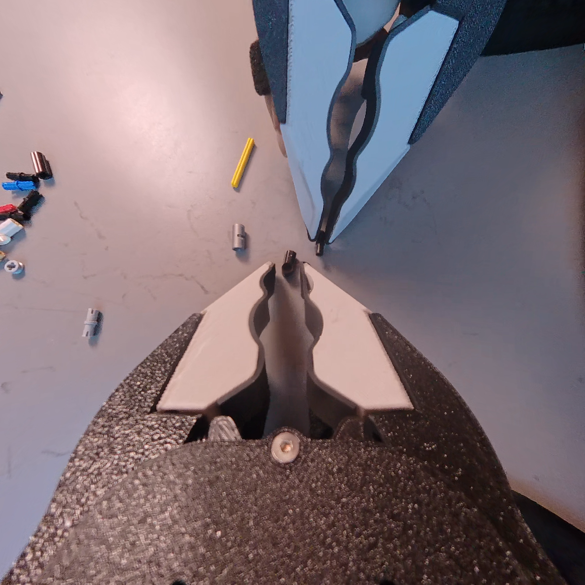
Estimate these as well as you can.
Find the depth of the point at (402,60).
about 3.9 inches
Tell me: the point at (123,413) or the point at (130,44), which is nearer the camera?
the point at (123,413)
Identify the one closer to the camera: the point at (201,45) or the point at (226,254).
the point at (226,254)
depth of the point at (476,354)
about 6.1 inches
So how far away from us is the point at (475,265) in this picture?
about 6.6 inches
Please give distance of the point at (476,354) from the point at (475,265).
about 2.3 inches
